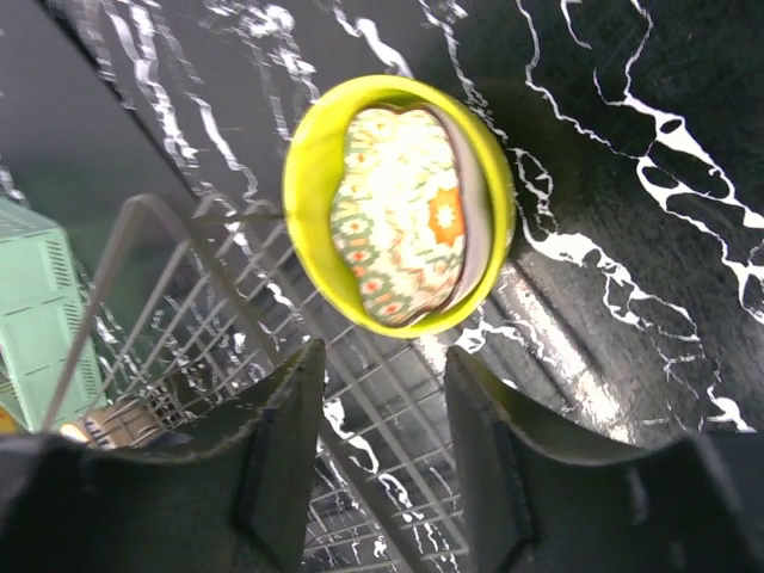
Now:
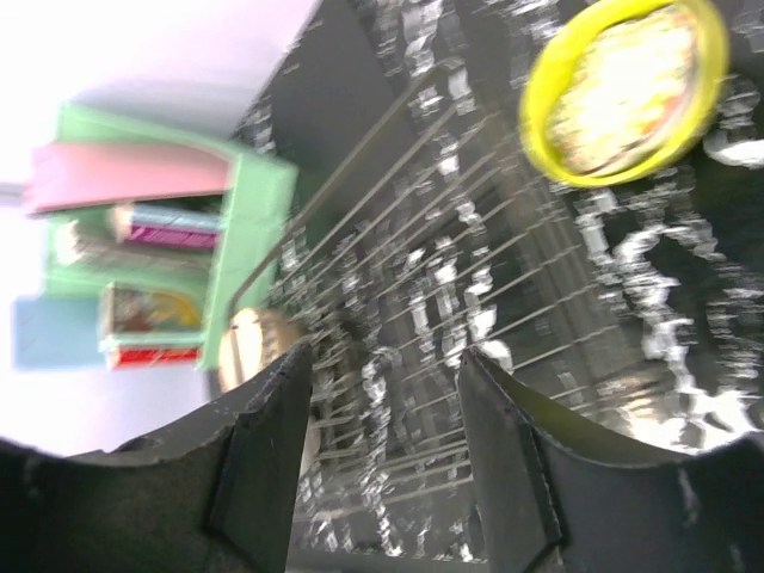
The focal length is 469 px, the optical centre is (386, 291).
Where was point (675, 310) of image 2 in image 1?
hidden
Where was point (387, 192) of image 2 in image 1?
[185, 264]
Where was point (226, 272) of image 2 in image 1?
[30, 374]
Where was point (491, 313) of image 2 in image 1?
[342, 407]
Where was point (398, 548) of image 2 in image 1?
out of view
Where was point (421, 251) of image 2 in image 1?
[243, 334]
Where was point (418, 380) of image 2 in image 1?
hidden
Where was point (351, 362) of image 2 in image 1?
hidden
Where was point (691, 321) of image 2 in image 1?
hidden
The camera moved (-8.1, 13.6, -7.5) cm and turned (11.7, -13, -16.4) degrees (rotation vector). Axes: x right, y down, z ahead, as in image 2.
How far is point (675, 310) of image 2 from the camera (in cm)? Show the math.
Same point in image 1: hidden, so can't triangulate
Estimated depth ≈ 29.5 cm
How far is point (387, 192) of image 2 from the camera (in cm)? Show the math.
Same point in image 1: (185, 264)
Lens distortion: small
Without the rotation = (185, 264) rotated by (-11.7, 13, 16.4) degrees = (302, 320)
Disparity in y = 320 − 192 = 128 px
Pixels from centre = 320 − 291 = 29 px
Depth = (focal length × move down − pixels from centre × move ahead) ÷ disparity = (469 × 13.6 − 29 × (-7.5)) ÷ 128 = (6378.4 − (-217.5)) ÷ 128 = 6595.9 ÷ 128 = 51.5 cm
